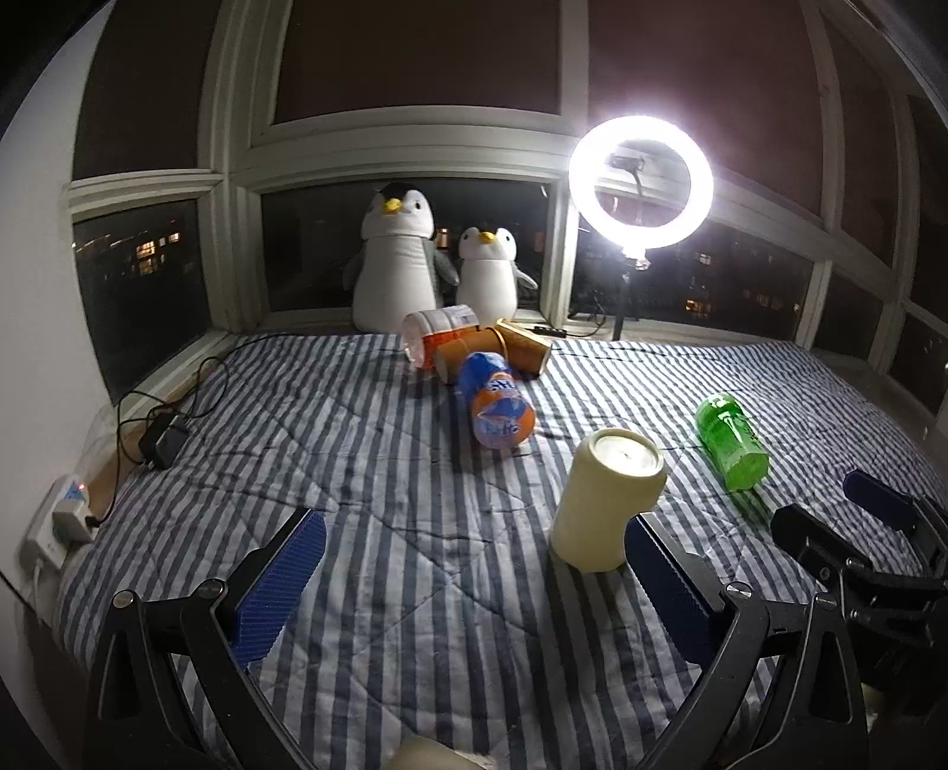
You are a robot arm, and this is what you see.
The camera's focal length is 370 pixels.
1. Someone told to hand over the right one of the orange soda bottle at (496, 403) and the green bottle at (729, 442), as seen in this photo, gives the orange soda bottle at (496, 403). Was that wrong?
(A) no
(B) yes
B
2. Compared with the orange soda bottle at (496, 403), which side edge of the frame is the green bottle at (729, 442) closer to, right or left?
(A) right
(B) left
A
